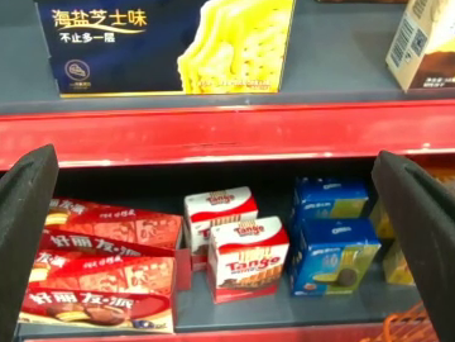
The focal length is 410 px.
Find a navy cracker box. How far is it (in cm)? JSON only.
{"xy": [167, 15], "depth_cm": 26.8}
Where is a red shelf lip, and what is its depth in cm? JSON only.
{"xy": [296, 131], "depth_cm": 33.4}
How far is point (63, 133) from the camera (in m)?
0.31
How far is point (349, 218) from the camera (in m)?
0.55
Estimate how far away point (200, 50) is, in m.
0.29
